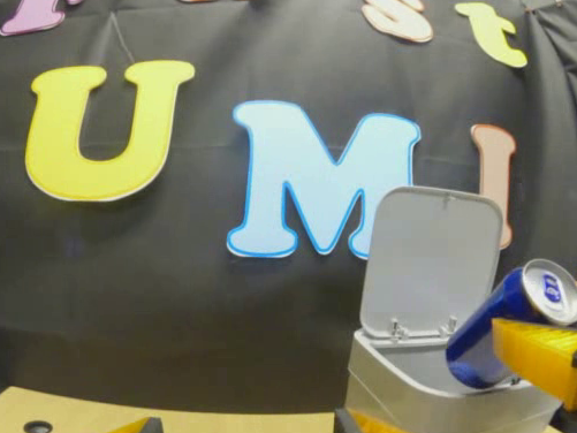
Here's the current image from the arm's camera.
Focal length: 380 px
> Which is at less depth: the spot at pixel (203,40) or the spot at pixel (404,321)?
The spot at pixel (404,321) is in front.
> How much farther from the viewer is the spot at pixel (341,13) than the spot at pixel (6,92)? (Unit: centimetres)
It's 17.8 centimeters farther away.
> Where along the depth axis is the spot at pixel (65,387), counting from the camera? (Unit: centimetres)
Its depth is about 61.5 centimeters.
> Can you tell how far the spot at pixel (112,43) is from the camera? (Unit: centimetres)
Around 70.9 centimeters.
